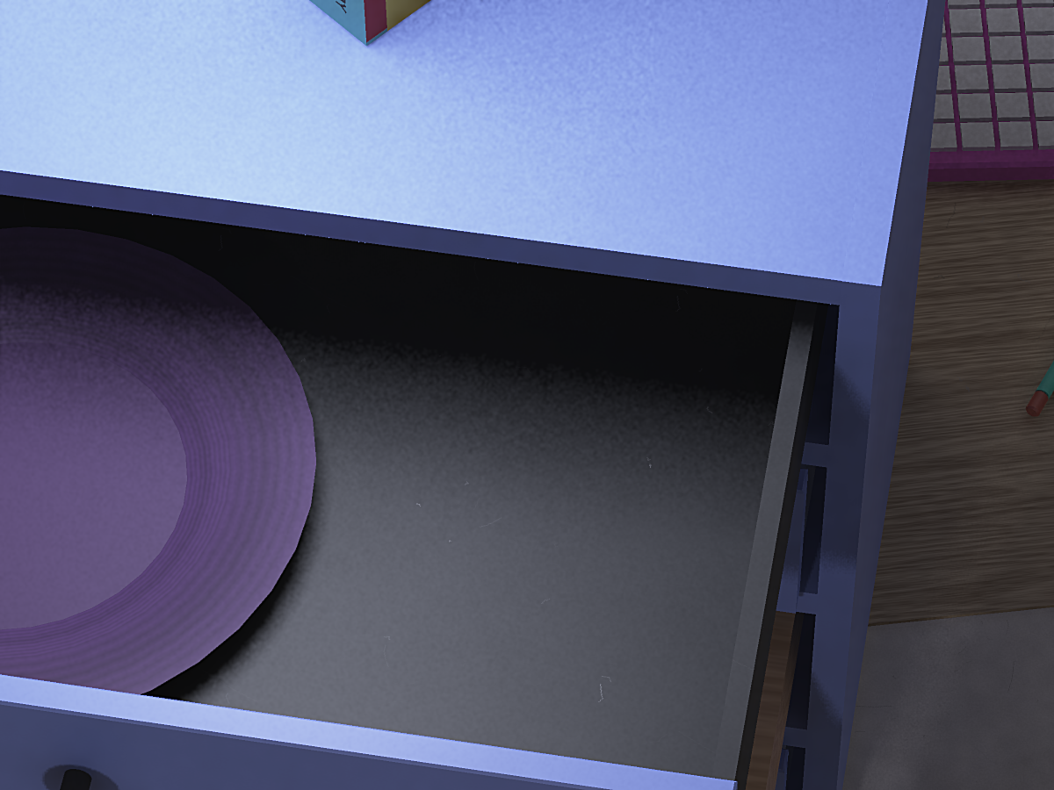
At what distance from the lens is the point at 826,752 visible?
6.037 feet

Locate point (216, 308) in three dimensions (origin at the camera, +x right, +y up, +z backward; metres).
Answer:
(-0.122, 0.034, -1.686)

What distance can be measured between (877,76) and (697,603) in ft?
0.696

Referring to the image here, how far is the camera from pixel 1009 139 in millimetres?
2154

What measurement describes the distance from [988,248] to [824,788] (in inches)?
14.84

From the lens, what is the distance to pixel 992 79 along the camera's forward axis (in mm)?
2181

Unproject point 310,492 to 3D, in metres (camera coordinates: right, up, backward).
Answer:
(-0.082, -0.037, -1.632)

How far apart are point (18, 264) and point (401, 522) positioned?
0.635 ft

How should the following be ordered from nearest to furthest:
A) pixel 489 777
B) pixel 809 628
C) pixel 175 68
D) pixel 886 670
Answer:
pixel 489 777, pixel 175 68, pixel 809 628, pixel 886 670

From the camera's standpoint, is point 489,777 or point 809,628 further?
point 809,628

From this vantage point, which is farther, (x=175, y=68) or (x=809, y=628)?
(x=809, y=628)

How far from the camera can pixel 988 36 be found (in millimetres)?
2198

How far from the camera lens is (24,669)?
159.0 cm

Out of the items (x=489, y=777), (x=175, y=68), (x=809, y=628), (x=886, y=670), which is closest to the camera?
(x=489, y=777)

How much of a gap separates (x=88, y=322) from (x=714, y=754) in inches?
12.22

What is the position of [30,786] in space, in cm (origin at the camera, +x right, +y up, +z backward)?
(-17.7, -14.0, -153.8)

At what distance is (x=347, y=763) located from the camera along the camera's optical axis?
1487 mm

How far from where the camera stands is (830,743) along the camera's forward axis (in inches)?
72.18

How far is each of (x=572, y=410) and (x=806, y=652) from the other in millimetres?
233

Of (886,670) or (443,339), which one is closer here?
(443,339)

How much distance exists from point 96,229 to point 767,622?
13.42 inches

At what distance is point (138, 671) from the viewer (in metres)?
1.586

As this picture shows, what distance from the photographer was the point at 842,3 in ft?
5.452
